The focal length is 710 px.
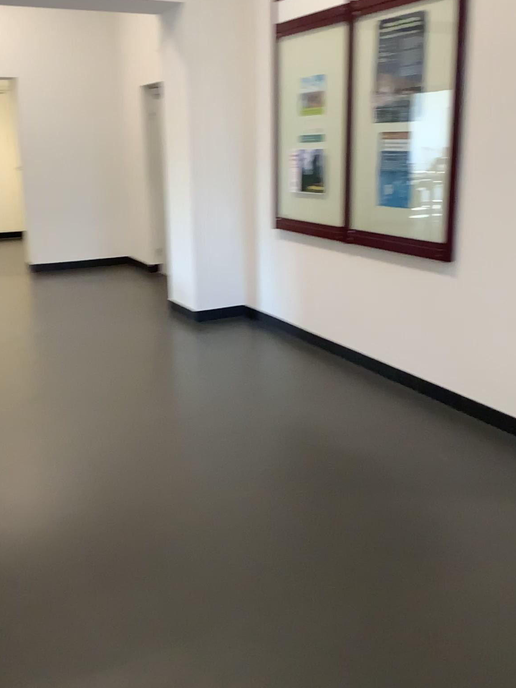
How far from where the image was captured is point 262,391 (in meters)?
4.20

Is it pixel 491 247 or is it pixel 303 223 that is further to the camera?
pixel 303 223

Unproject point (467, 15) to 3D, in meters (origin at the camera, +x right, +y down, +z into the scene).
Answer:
(1.01, -1.59, 3.38)

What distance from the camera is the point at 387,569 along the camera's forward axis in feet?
8.14

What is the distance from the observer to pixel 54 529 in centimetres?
274

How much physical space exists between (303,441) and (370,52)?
2244 mm

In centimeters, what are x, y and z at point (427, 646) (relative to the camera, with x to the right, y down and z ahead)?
(49, 87, 212)

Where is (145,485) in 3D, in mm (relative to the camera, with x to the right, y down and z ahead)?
(-481, 603, 3074)

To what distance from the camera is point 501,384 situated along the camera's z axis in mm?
3547

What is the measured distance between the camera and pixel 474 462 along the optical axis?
3271 mm

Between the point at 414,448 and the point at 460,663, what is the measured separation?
144 cm

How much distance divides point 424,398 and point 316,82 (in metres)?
2.10

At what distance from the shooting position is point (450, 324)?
382 cm

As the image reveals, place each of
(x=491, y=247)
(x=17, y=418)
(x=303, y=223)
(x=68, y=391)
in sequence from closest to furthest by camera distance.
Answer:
(x=491, y=247)
(x=17, y=418)
(x=68, y=391)
(x=303, y=223)

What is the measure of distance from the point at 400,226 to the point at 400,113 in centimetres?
63

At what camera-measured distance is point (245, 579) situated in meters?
2.43

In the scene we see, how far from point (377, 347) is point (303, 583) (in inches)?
87.5

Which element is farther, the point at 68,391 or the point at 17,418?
the point at 68,391

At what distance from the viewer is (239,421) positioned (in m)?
3.76

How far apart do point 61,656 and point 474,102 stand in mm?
2943

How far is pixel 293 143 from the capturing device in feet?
15.8

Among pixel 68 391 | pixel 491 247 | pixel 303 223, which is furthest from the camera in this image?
pixel 303 223

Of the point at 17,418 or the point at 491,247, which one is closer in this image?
the point at 491,247
